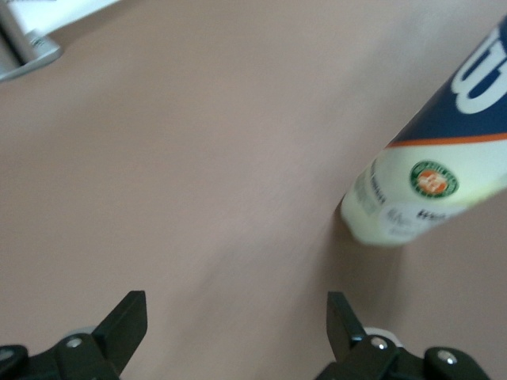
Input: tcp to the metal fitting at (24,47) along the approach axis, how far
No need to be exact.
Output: Around 17 centimeters
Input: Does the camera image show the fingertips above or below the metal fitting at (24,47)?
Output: Below
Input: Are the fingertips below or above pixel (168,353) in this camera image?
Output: Above
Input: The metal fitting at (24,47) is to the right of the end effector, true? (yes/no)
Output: No
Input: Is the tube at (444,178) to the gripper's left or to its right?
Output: Right
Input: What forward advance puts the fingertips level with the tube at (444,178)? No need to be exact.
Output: Around 3 centimeters
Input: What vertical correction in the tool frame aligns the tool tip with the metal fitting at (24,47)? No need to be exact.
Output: 20 centimeters up
